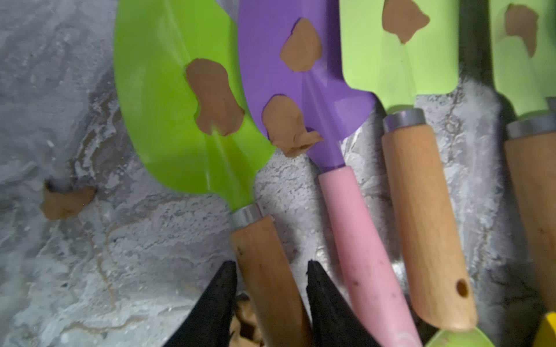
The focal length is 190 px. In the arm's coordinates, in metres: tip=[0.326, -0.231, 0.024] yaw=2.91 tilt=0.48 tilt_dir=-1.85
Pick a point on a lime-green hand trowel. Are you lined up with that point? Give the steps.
Lime-green hand trowel: pixel (168, 33)
Spot straight below the gripper: (274, 274)
Gap right in the picture ≈ -0.050 m
Gap up in the picture ≈ 0.109 m
Picture right, in the arm's axes = (cos(yaw), sin(yaw)) = (cos(2.91), sin(2.91)) = (-0.973, 0.230)
Picture up, in the arm's axes = (-sin(yaw), cos(yaw)) = (-0.230, -0.973)
Move = gap right × picture right + gap up × picture up = -0.050 × (-0.973, 0.230) + 0.109 × (-0.230, -0.973) = (0.024, -0.118) m
Goal = tip + move = (0.326, -0.231) + (0.024, -0.118) = (0.350, -0.349) m
Distance to move = √(0.024² + (-0.118)²) = 0.120 m
Lined up (within 0.02 m)? 0.120 ≥ 0.02, so no
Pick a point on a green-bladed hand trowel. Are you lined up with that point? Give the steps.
Green-bladed hand trowel: pixel (398, 70)
Spot straight below the gripper: (274, 274)
Gap right in the picture ≈ 0.065 m
Gap up in the picture ≈ 0.096 m
Picture right, in the arm's axes = (cos(yaw), sin(yaw)) = (cos(2.91), sin(2.91)) = (-0.973, 0.230)
Picture up, in the arm's axes = (-sin(yaw), cos(yaw)) = (-0.230, -0.973)
Move = gap right × picture right + gap up × picture up = 0.065 × (-0.973, 0.230) + 0.096 × (-0.230, -0.973) = (-0.085, -0.078) m
Goal = tip + move = (0.326, -0.231) + (-0.085, -0.078) = (0.241, -0.309) m
Distance to move = √((-0.085)² + (-0.078)²) = 0.115 m
Lined up (within 0.02 m)? 0.115 ≥ 0.02, so no
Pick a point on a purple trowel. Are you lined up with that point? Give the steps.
Purple trowel: pixel (336, 107)
Spot straight below the gripper: (274, 274)
Gap right in the picture ≈ 0.034 m
Gap up in the picture ≈ 0.079 m
Picture right, in the arm's axes = (cos(yaw), sin(yaw)) = (cos(2.91), sin(2.91)) = (-0.973, 0.230)
Picture up, in the arm's axes = (-sin(yaw), cos(yaw)) = (-0.230, -0.973)
Move = gap right × picture right + gap up × picture up = 0.034 × (-0.973, 0.230) + 0.079 × (-0.230, -0.973) = (-0.051, -0.069) m
Goal = tip + move = (0.326, -0.231) + (-0.051, -0.069) = (0.275, -0.300) m
Distance to move = √((-0.051)² + (-0.069)²) = 0.086 m
Lined up (within 0.02 m)? 0.086 ≥ 0.02, so no
